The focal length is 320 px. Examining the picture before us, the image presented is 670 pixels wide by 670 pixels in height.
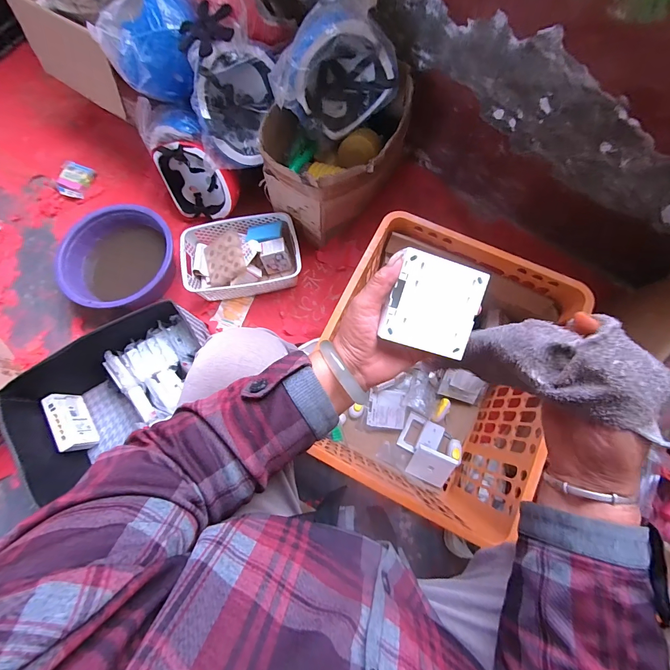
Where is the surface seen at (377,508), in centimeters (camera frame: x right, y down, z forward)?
(7.1, 29.2, 55.2)

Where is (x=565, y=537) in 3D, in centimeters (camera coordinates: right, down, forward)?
(19.1, 16.8, 27.6)

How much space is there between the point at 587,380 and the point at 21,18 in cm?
140.0

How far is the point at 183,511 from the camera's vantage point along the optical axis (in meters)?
0.249

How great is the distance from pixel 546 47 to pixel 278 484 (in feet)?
2.791

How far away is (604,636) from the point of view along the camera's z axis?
248 millimetres

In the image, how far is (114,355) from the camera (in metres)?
0.767

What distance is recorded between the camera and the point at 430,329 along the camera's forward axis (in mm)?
308

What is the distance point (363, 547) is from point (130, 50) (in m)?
0.948

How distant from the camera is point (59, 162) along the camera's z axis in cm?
103.9

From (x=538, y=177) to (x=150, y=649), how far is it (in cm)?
106.6

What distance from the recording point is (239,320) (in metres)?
0.872

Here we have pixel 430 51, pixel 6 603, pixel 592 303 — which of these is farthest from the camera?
pixel 430 51

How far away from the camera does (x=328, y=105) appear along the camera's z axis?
0.754 metres

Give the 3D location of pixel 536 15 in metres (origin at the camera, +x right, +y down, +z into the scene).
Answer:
(0.344, -0.545, 0.552)

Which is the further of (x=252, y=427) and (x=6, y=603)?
(x=252, y=427)

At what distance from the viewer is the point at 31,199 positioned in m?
0.969

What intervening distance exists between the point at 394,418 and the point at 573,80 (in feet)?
2.433

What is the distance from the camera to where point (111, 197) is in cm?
101.8

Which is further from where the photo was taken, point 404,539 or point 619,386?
point 404,539

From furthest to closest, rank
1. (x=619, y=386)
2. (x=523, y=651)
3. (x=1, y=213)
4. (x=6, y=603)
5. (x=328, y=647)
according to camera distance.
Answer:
(x=1, y=213)
(x=523, y=651)
(x=619, y=386)
(x=328, y=647)
(x=6, y=603)

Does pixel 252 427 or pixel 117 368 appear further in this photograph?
pixel 117 368

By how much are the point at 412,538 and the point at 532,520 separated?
52.7 cm
